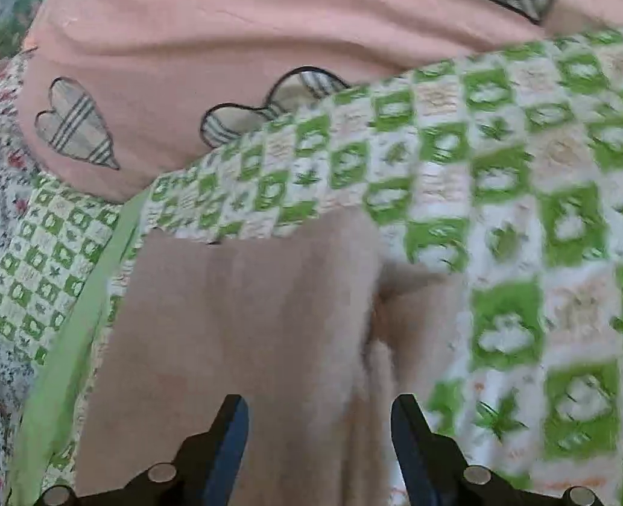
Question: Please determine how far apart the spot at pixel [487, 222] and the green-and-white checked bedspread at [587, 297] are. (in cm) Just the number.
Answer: 7.4

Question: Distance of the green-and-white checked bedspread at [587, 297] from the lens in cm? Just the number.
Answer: 14.5

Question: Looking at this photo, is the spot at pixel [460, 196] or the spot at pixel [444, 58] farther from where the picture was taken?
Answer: spot at pixel [444, 58]

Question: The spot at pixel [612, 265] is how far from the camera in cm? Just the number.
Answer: 14.1

